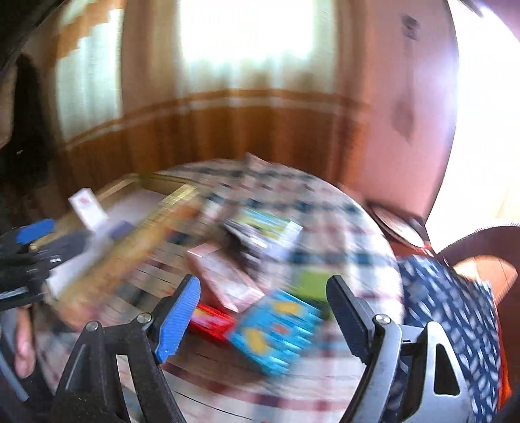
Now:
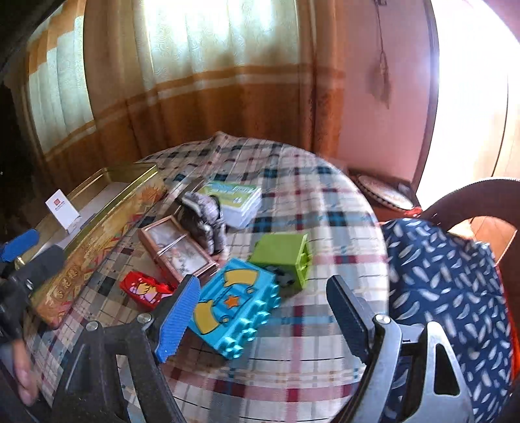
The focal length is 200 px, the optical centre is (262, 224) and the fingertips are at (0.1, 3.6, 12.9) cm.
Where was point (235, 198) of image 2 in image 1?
[275, 231]
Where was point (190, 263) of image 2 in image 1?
[234, 288]
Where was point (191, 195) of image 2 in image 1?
[235, 223]
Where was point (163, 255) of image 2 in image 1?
[207, 279]
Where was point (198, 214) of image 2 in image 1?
[242, 243]
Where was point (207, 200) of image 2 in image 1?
[251, 231]
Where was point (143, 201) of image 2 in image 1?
[179, 218]
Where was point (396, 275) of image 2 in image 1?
[404, 310]
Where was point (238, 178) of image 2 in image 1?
[273, 208]
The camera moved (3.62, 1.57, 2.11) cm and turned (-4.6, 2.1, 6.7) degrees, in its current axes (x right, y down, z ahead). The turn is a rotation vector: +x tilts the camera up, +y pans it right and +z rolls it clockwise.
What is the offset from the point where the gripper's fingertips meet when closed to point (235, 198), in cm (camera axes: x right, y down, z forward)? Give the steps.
In image 1: (275, 231)
Lens distortion: small
With the camera's turn undone = (275, 231) rotated by (4.6, -2.1, -6.7) degrees = (267, 214)
Parallax in x = 267 - 235 = 32 px
Pixels from centre = 267 - 262 = 5 px
Depth = (focal length * move right - pixels from centre * move ahead) / parallax = (200 * 3.62 - 5 * 2.11) / 32 = (724 - 10.55) / 32 = 713.45 / 32 = 22.3 cm
Right of the camera = (x - centre x) * depth / focal length = (235 - 262) * 22.3 / 200 = -3.0 cm
Down from the camera = (y - centre y) * depth / focal length = (198 - 224) * 22.3 / 200 = -2.9 cm
From the fingertips = (right, down, depth) - fingertips = (-3.0, -2.9, 22.3) - (0.1, 3.6, 12.9) = (-3.1, -6.5, 9.4) cm
Between the fingers? no
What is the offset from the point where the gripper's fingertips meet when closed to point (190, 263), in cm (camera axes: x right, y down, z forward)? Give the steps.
In image 1: (234, 288)
Lens distortion: too large to triangulate
Estimated depth ~ 15.6 cm
Right of the camera ~ -5.9 cm
Down from the camera ~ 3.2 cm
From the fingertips = (right, down, depth) - fingertips = (-5.9, 3.2, 15.6) - (0.1, 3.6, 12.9) = (-6.0, -0.4, 2.7) cm
Between the fingers? no
